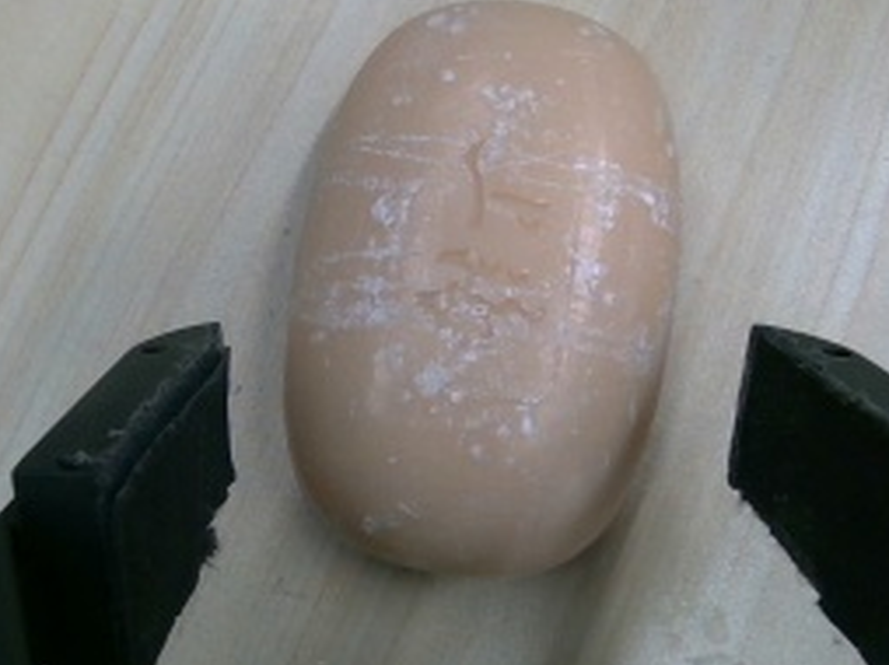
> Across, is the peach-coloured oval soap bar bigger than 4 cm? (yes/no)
yes
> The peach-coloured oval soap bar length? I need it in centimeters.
9 cm
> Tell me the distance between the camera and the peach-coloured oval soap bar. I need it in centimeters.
11 cm
